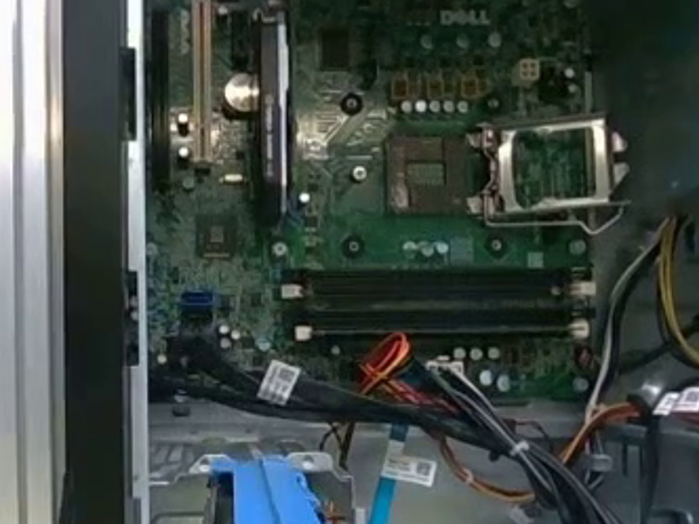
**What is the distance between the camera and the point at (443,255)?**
The camera is 451mm from the point at (443,255).

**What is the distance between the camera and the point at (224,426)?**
The camera is 431mm from the point at (224,426).

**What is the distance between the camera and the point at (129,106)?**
The camera is 281mm from the point at (129,106).

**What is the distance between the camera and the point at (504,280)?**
The camera is 449mm from the point at (504,280).

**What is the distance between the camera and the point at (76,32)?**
The camera is 273mm from the point at (76,32).

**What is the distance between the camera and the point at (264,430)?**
The camera is 427mm from the point at (264,430).

